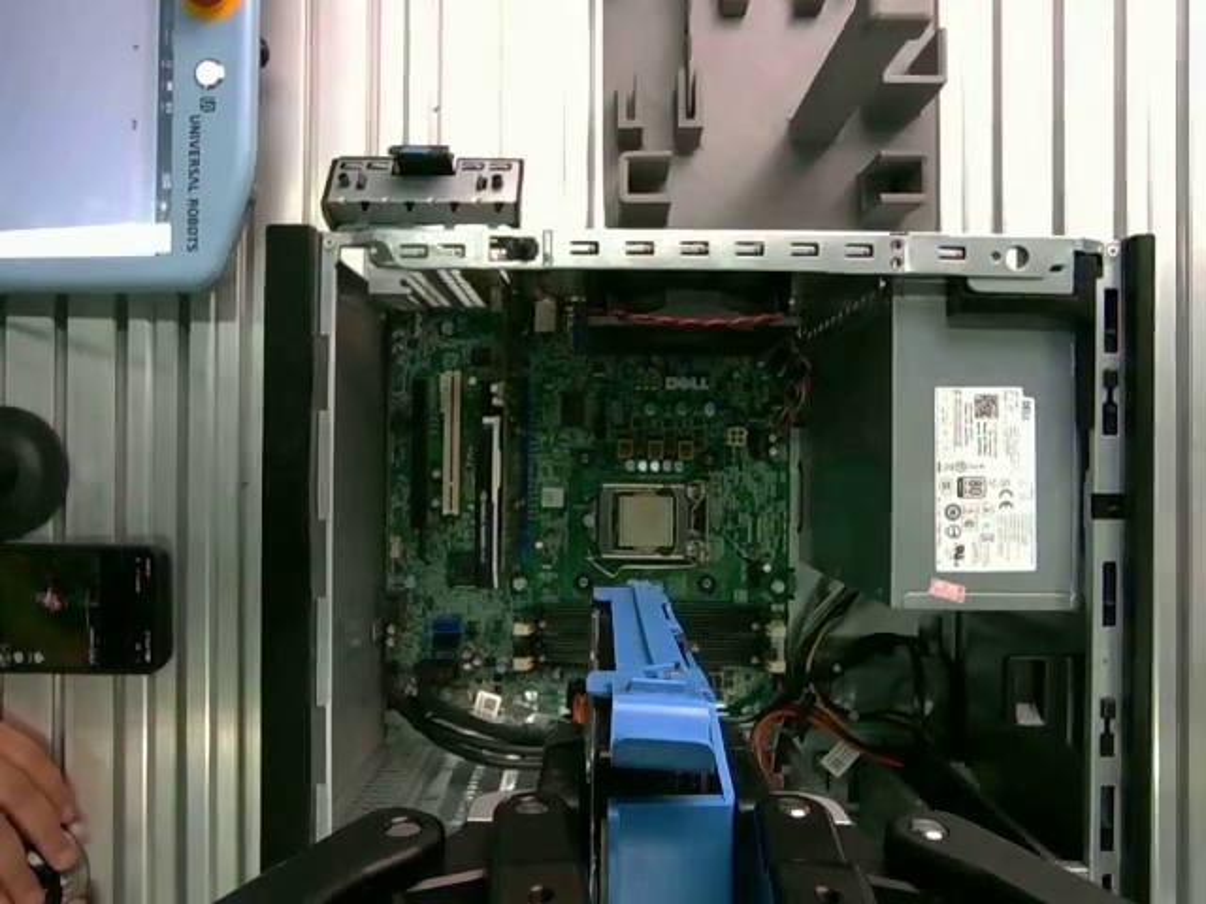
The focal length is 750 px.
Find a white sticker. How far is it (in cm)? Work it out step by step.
Location: (986, 513)
Edges: (985, 388), (985, 571)
Size in the image = 571 - 388 = 183 px
Physical size ≈ 7.7 cm
Distance from the camera = focal length · physical size / size in the image = 750 · 7.7 / 183 = 31.6 cm
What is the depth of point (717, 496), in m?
0.452
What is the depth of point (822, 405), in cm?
41.9
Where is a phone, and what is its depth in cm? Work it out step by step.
Location: (85, 611)
Edges: (86, 547), (86, 673)
Size in the image = 673 - 547 = 126 px
Physical size ≈ 7.8 cm
Distance from the camera = focal length · physical size / size in the image = 750 · 7.8 / 126 = 46.4 cm
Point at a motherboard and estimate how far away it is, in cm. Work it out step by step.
Location: (558, 469)
Edges: (389, 510), (798, 517)
Size in the image = √((798 - 389)² + (517 - 510)²) = 409 px
Physical size ≈ 24.8 cm
Distance from the camera = focal length · physical size / size in the image = 750 · 24.8 / 409 = 45.5 cm
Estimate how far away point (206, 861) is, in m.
0.471
